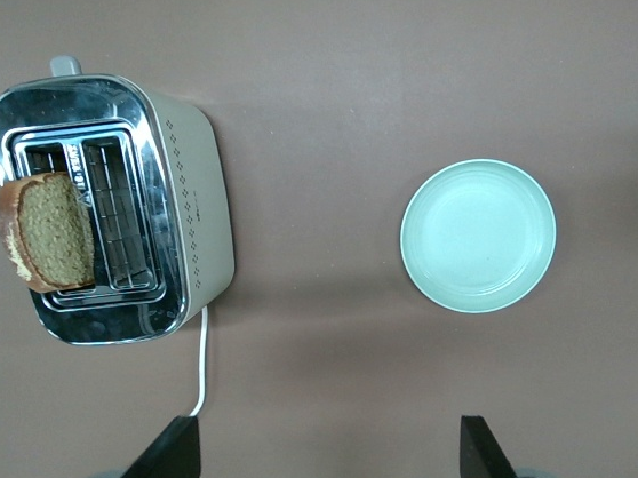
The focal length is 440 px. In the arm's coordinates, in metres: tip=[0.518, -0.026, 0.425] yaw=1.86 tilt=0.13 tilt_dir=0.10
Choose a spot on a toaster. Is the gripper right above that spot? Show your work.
Toaster: at (135, 149)
Spot straight below the gripper: (359, 235)
Gap right in the image ≈ -0.195 m
Gap up in the image ≈ 0.110 m
Image right, in the arm's axes = (cos(yaw), sin(yaw)) = (cos(1.86), sin(1.86)) = (-0.285, 0.958)
Image up, in the arm's axes = (-sin(yaw), cos(yaw)) = (-0.958, -0.285)
Move = gap right · image right + gap up · image up = -0.195 · (-0.285, 0.958) + 0.110 · (-0.958, -0.285) = (-0.050, -0.218) m
Target = tip + move = (0.518, -0.026) + (-0.050, -0.218) = (0.468, -0.244) m
Length of the move = √((-0.050)² + (-0.218)²) = 0.224 m
Lined up (within 0.02 m)? 0.224 ≥ 0.02, so no
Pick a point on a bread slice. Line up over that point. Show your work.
Bread slice: at (44, 223)
Spot straight below the gripper: (359, 235)
Gap right in the image ≈ -0.270 m
Gap up in the image ≈ 0.048 m
Image right, in the arm's axes = (cos(yaw), sin(yaw)) = (cos(1.86), sin(1.86)) = (-0.285, 0.958)
Image up, in the arm's axes = (-sin(yaw), cos(yaw)) = (-0.958, -0.285)
Move = gap right · image right + gap up · image up = -0.270 · (-0.285, 0.958) + 0.048 · (-0.958, -0.285) = (0.031, -0.272) m
Target = tip + move = (0.518, -0.026) + (0.031, -0.272) = (0.549, -0.298) m
Length of the move = √(0.031² + (-0.272)²) = 0.274 m
Lined up already (within 0.02 m)? 0.274 ≥ 0.02, so no
